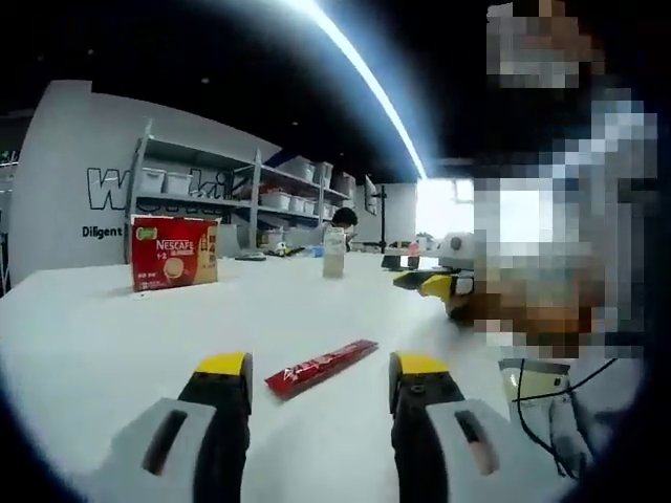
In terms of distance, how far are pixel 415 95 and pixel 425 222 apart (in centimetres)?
357.5

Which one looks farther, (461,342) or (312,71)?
(312,71)

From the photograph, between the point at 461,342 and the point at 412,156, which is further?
the point at 412,156

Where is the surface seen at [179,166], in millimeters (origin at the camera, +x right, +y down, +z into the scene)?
(-1852, -1104, 2152)

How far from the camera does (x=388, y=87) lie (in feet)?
6.95

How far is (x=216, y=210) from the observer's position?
2.73m

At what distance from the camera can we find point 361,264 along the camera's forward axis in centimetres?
114.2

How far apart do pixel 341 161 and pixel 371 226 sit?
77.89 inches

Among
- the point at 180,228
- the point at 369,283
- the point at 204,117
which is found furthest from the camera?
the point at 204,117

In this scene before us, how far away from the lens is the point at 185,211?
233.6 cm

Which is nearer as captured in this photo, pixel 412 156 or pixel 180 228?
pixel 180 228

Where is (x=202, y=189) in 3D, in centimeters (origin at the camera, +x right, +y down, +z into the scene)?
(-166.9, -87.0, 253.1)

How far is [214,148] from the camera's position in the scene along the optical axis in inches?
102.37

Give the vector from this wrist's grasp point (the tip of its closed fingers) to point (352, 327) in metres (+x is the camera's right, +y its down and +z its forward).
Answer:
(0.041, 0.061, 0.196)

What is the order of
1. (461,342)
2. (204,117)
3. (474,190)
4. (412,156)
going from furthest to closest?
(474,190) → (412,156) → (204,117) → (461,342)

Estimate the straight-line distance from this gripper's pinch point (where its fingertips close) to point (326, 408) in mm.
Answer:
75

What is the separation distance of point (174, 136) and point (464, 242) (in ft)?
10.34

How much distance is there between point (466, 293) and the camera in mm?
274

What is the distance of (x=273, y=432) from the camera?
112 mm

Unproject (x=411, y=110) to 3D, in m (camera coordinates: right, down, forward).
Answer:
(1.243, -2.124, 2.587)

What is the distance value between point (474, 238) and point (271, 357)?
33.9cm

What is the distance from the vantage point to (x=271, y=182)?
3.51 metres

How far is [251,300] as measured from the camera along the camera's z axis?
434 mm

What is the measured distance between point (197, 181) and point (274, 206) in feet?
3.85

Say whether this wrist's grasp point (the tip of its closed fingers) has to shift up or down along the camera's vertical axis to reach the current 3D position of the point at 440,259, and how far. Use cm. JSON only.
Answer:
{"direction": "up", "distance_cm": 4.1}

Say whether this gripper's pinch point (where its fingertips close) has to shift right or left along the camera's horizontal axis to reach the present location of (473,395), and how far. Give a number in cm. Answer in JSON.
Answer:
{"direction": "right", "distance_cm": 13.4}

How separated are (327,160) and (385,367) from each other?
16.332 ft
